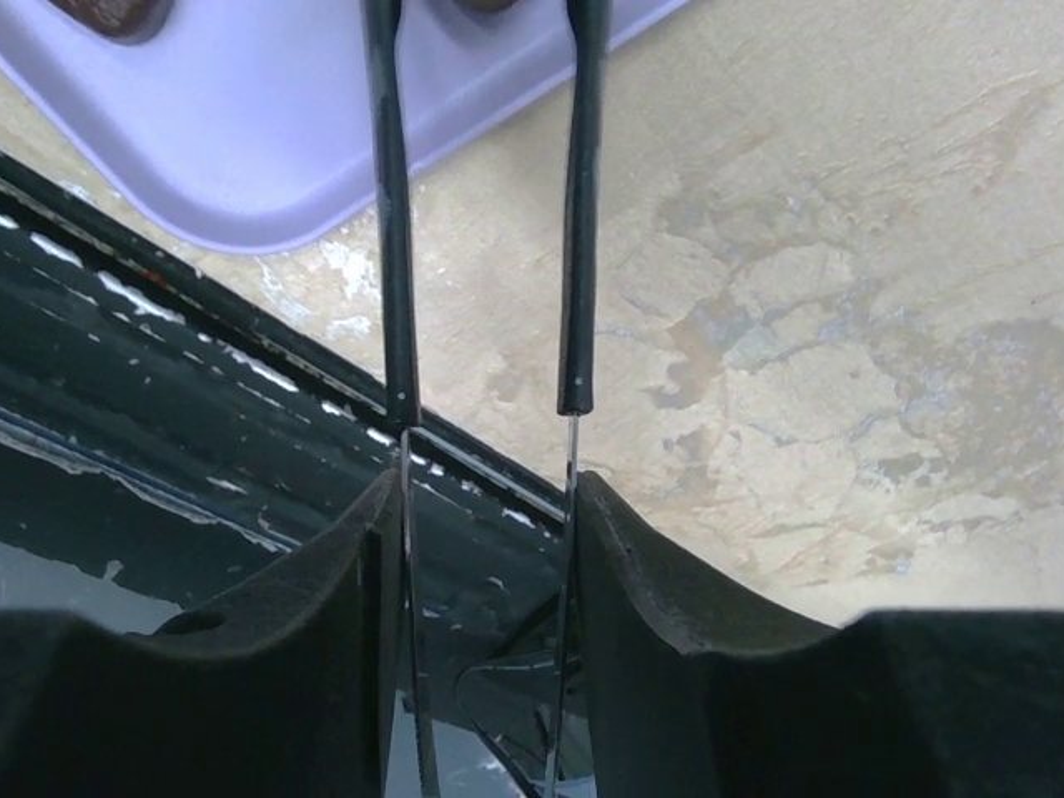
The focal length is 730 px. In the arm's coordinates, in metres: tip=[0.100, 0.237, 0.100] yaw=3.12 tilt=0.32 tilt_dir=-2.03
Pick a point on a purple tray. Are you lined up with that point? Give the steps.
Purple tray: pixel (213, 115)
Spot straight below the gripper: (451, 289)
Error right in the image ≈ -0.059 m
Error up in the image ≈ 0.055 m
Image right, in the arm's axes = (cos(yaw), sin(yaw)) = (cos(3.12), sin(3.12)) = (-1.000, 0.022)
Image up, in the arm's axes = (-sin(yaw), cos(yaw)) = (-0.022, -1.000)
Move = error right × image right + error up × image up = -0.059 × (-1.000, 0.022) + 0.055 × (-0.022, -1.000) = (0.058, -0.056) m
New position = tip + move = (0.100, 0.237) + (0.058, -0.056) = (0.158, 0.181) m
Distance to move = √(0.058² + (-0.056)²) = 0.081 m
Lined up (within 0.02 m)? 0.081 ≥ 0.02, so no
